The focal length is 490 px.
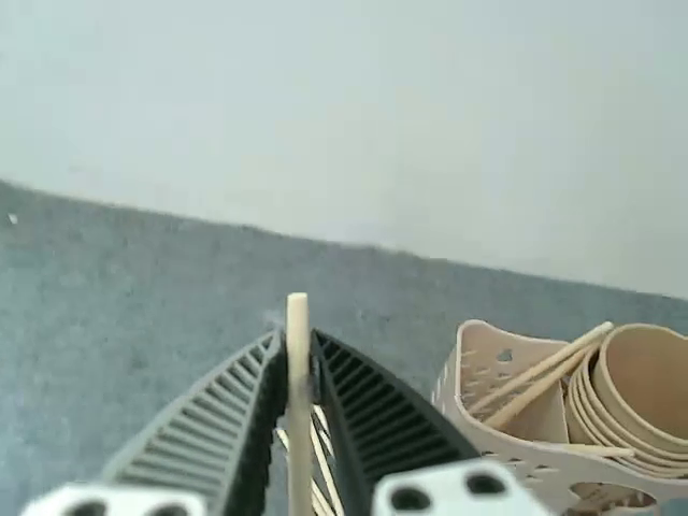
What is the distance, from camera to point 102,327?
0.427m

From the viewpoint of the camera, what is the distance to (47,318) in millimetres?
421

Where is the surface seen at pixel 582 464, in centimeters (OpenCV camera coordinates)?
(13.4, 11.3, 26.6)

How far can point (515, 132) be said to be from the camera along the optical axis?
18.27 inches

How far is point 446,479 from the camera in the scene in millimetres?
72

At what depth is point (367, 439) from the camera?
0.088 meters

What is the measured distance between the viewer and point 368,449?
0.086 meters

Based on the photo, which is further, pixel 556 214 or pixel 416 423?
pixel 556 214

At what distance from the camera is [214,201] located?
561 millimetres

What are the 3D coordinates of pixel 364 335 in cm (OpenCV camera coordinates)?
(2.9, 7.8, 48.1)

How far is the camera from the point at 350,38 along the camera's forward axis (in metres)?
0.417

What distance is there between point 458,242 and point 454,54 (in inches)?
9.04

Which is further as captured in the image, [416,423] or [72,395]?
[72,395]

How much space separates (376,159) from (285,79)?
0.125 m

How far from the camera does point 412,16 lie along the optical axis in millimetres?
393

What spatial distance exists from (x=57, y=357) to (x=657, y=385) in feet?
1.445

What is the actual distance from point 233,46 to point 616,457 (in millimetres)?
423

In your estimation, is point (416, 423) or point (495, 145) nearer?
point (416, 423)

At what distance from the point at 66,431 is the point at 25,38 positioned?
0.358 m

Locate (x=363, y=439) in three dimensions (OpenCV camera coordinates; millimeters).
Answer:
(5, 33, 88)

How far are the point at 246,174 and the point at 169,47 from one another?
146mm
